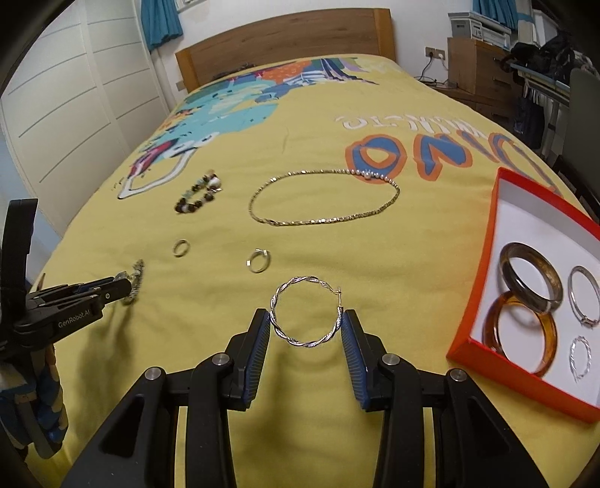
Operator: need distance the surface at (425,392) to the bedspread near (336,263)
Answer in centimeters. Digits only.
Robot: 12.2
Operator: need distance the surface at (446,166) to the surface at (158,147)
Answer in centimeters. Digits only.
Robot: 73.6
Operator: need distance the surface at (464,174) to the surface at (386,273)
Answer in centimeters. Digits only.
Robot: 18.0
Operator: need distance the surface at (139,274) to the surface at (360,440)
Answer in centimeters. Digits only.
Robot: 26.3
Operator: I want to know how far the surface at (360,440) is from the camera. Answer in centimeters. Digits only.
Robot: 9.7
